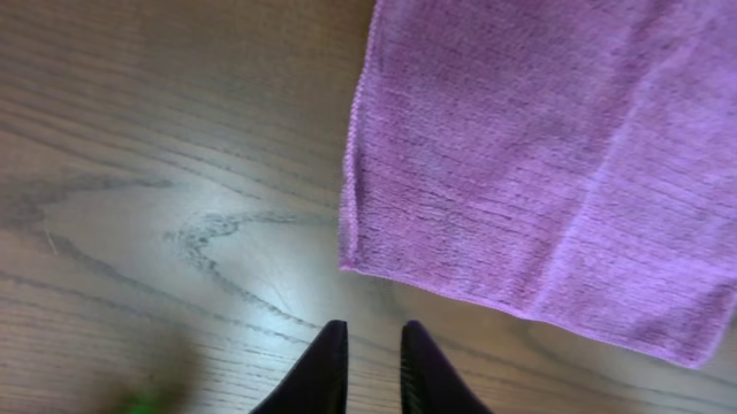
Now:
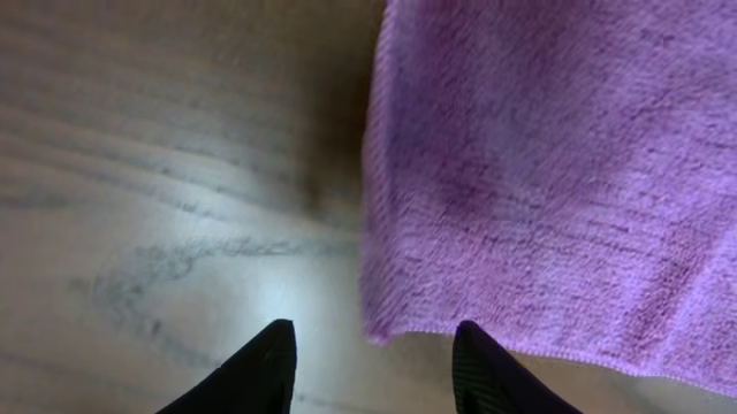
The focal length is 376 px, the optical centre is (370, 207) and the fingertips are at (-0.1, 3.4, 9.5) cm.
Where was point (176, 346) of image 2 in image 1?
[222, 278]
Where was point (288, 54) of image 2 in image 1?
[303, 106]
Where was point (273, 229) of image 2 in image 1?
[289, 206]
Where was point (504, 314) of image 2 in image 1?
[430, 267]
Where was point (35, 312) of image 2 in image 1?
[141, 251]
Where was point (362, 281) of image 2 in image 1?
[339, 236]
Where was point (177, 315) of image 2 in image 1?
[225, 258]
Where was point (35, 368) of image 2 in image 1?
[137, 288]
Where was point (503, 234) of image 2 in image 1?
[427, 215]
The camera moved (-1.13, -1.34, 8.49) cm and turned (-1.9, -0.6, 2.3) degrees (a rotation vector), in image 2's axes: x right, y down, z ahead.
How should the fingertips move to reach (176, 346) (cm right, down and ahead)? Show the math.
Match in image 1: (222, 278)
Lens distortion: small
Corrected for the turn = (222, 278) rotated by (1.9, 0.6, -2.3) degrees = (230, 271)
Parallax in y = 271 - 346 = -75 px
Pixels from centre = 271 - 207 = 64 px
Depth = (focal length * move down - pixels from centre * move ahead) / parallax = (376 * (-1.34) - 64 * 8.49) / (-75) = (-503.84 - 543.36) / (-75) = -1047.2 / (-75) = 14.0 cm
Right of the camera = (x - centre x) * depth / focal length = (176 - 370) * 14.0 / 376 = -7.2 cm
Down from the camera = (y - centre y) * depth / focal length = (346 - 207) * 14.0 / 376 = 5.2 cm
From the fingertips = (right, down, depth) - fingertips = (-7.2, 5.2, 14.0) - (-0.1, 3.4, 9.5) = (-7.1, 1.8, 4.5) cm
Between the fingers? no
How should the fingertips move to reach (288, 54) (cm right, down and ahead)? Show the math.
Match in image 1: (303, 106)
Lens distortion: small
Corrected for the turn = (303, 106) rotated by (1.9, 0.6, -2.3) degrees = (302, 95)
Parallax in y = 95 - 54 = 41 px
Pixels from centre = 95 - 207 = -112 px
Depth = (focal length * move down - pixels from centre * move ahead) / parallax = (376 * (-1.34) - (-112) * 8.49) / 41 = (-503.84 - (-950.88)) / 41 = 447.04 / 41 = 10.9 cm
Right of the camera = (x - centre x) * depth / focal length = (288 - 370) * 10.9 / 376 = -2.4 cm
Down from the camera = (y - centre y) * depth / focal length = (54 - 207) * 10.9 / 376 = -4.4 cm
From the fingertips = (right, down, depth) - fingertips = (-2.4, -4.4, 10.9) - (-0.1, 3.4, 9.5) = (-2.3, -7.8, 1.4) cm
Between the fingers? no
